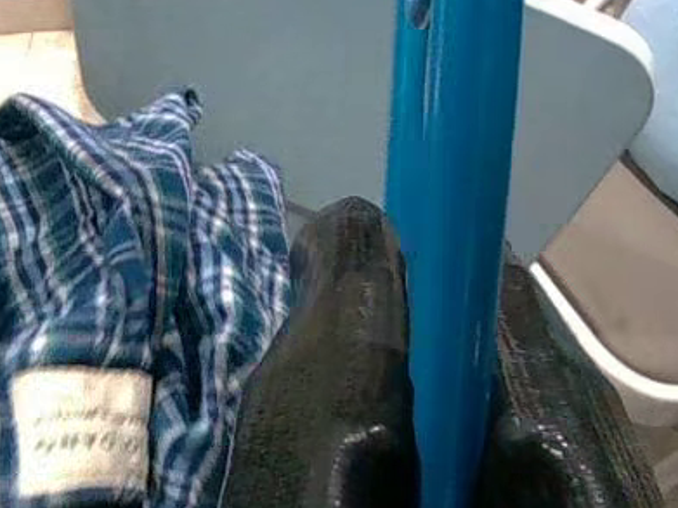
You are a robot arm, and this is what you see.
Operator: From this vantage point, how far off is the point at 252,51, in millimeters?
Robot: The depth is 438 millimeters.
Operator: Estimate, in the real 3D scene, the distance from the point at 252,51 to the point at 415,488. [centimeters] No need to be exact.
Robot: Roughly 41 centimeters in a straight line.
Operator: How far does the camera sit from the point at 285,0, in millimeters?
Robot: I'd estimate 409 millimeters.
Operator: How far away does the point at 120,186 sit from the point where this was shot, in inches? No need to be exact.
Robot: I'd estimate 8 inches.
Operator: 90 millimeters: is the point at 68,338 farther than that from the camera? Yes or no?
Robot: Yes.
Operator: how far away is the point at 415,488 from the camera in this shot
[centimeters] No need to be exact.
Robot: It's 6 centimeters away.
